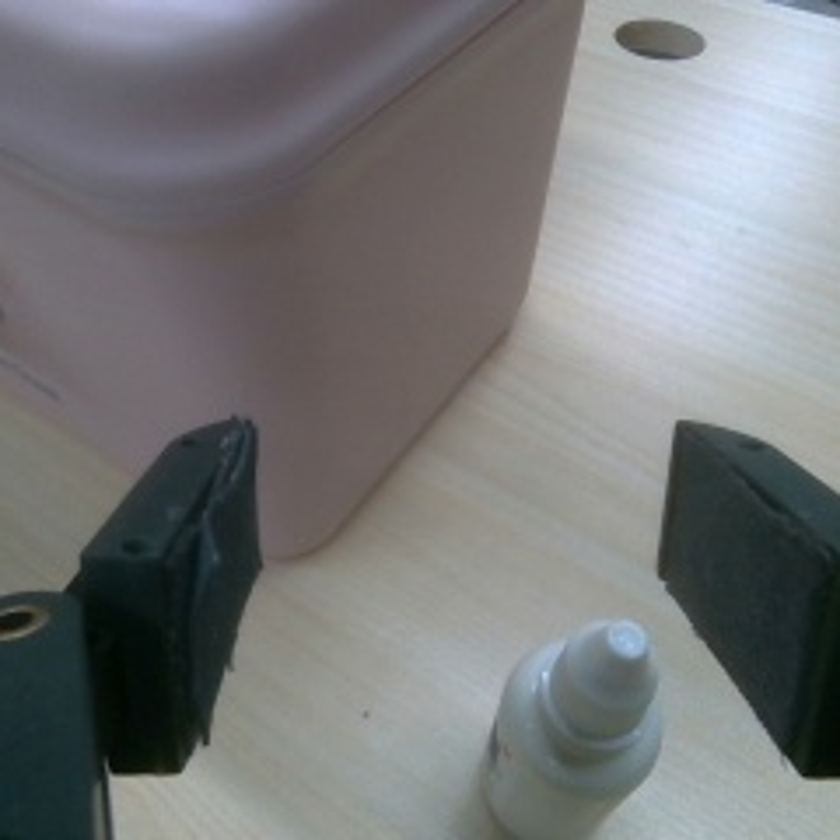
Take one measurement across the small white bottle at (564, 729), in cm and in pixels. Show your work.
Actual size ≈ 3.0 cm
Edges: (495, 729), (659, 729)
Apparent size = 659 - 495 = 164 px
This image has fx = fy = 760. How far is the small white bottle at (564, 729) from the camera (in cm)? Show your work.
Depth = focal length × actual size / apparent size = 760 × 3.0 / 164 = 13.9 cm
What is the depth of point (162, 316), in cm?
14.7
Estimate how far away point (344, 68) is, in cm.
12.6
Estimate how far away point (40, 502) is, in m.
0.232
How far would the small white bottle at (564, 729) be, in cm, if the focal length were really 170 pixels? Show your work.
Depth = focal length × actual size / apparent size = 170 × 3.0 / 164 = 3.1 cm
